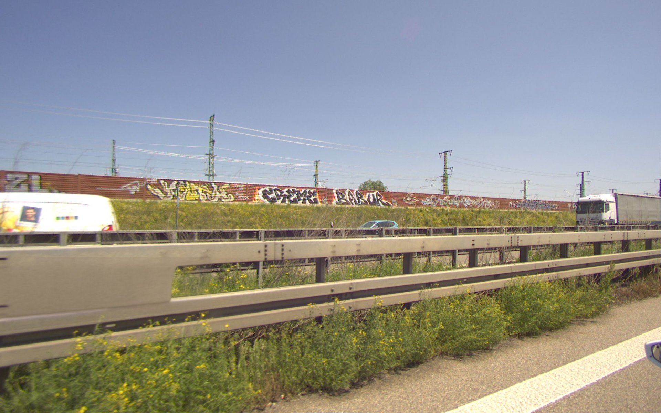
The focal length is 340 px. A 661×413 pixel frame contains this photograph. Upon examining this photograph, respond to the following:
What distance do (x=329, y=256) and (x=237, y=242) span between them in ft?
4.42

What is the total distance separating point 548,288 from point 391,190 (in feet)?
144

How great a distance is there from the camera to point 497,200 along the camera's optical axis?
198 ft

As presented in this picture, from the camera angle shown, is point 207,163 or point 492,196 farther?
point 492,196

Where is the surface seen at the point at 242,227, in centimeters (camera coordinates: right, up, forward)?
(-152, -30, 572)

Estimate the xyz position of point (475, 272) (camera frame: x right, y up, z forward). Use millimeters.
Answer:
(1941, -827, 4625)

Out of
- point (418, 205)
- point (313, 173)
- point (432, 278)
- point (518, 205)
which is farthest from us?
point (313, 173)

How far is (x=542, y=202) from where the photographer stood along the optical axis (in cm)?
6774

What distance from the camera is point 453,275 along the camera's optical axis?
14.5 ft

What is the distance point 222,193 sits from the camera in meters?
36.2

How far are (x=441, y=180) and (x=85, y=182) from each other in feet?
185

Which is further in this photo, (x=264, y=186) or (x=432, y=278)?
(x=264, y=186)

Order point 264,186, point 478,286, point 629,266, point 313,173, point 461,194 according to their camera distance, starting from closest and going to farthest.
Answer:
point 478,286 < point 629,266 < point 264,186 < point 461,194 < point 313,173

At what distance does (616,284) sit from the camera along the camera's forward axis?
6503mm

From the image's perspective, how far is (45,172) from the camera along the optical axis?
94.7 ft

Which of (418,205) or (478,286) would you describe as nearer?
(478,286)

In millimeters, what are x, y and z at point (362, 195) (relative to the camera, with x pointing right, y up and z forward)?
(3988, 1764, 45525)

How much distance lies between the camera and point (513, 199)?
206 ft

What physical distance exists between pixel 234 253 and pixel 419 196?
4961 cm

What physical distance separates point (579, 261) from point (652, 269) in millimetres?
2456

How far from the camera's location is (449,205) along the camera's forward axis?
51841 millimetres

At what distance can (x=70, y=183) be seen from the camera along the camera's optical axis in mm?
29714

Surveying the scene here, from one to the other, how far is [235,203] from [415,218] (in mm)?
22567
